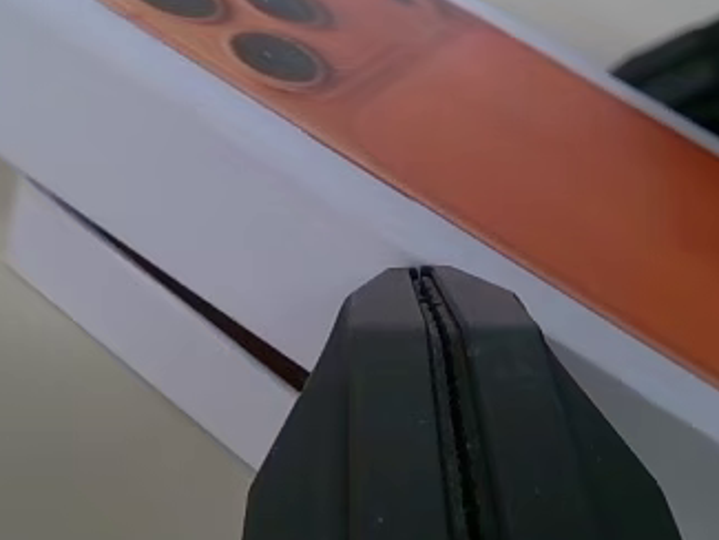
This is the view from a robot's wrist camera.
how far between the white box at x=129, y=317 and the spot at x=527, y=408
Roughly is fine.
3 inches

Between the spot at x=313, y=144 and the spot at x=485, y=226, how far is it? Roughly is fine.
1 inch

If you measured from the camera, would the spot at x=308, y=167 or the white box at x=129, y=317 be closer?
the spot at x=308, y=167

